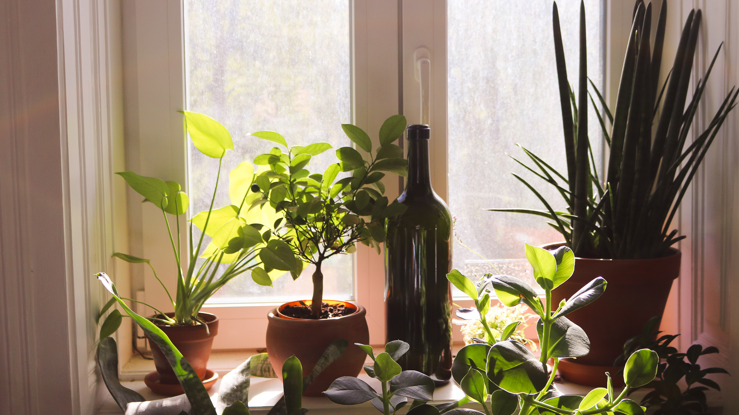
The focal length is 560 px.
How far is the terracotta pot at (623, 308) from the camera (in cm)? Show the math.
Edges: (615, 259), (616, 387)
True span ~ 22.1 cm
Apparent span = sqrt((616 - 615)**2 + (387 - 259)**2) = 128 px
Depth = focal length * true span / apparent span = 560 * 22.1 / 128 = 96.7 cm
